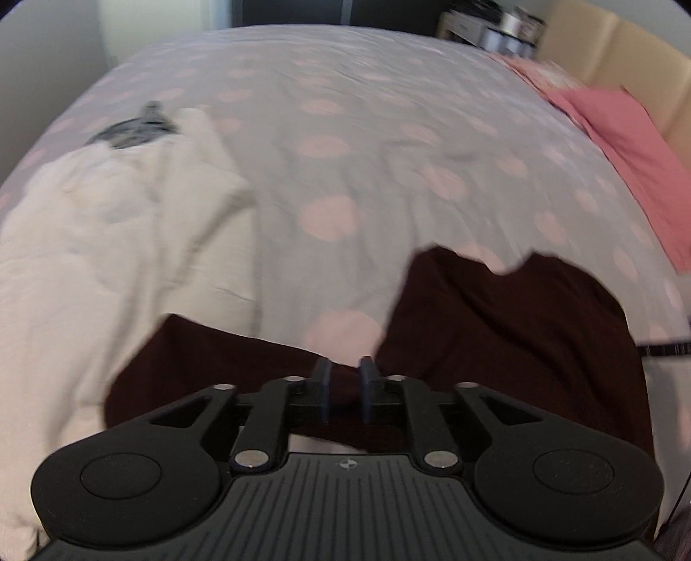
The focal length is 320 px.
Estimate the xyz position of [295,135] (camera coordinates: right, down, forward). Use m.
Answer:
(-0.077, -0.225, 0.434)

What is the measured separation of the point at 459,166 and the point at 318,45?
69.6cm

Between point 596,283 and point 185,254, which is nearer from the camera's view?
point 185,254

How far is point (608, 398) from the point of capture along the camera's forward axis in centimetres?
23.3

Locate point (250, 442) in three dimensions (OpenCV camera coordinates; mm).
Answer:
(-22, 35, 65)

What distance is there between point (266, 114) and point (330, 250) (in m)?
0.32

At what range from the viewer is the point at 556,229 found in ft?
1.30

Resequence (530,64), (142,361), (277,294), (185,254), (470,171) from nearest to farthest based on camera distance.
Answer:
(142,361) < (185,254) < (277,294) < (470,171) < (530,64)

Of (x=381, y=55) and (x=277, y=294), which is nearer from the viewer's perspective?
(x=277, y=294)

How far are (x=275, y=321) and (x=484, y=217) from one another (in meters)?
0.29

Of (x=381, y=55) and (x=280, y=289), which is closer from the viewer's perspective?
(x=280, y=289)

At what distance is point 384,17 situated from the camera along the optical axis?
1643 mm

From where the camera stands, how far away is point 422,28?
5.622ft

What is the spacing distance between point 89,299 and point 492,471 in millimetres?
255

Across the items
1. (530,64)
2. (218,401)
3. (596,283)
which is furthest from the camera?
(530,64)

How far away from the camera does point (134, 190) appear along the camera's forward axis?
251 mm

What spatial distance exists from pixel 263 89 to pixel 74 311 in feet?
1.81

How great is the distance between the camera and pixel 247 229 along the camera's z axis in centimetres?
28.8

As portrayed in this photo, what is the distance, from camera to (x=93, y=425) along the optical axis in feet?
0.49

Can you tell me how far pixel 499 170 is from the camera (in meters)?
0.46

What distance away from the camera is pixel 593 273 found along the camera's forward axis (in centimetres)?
35.8

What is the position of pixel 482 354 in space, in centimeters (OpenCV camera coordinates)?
(11.8, 5.8, 26.1)

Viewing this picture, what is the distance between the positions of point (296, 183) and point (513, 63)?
132.7cm
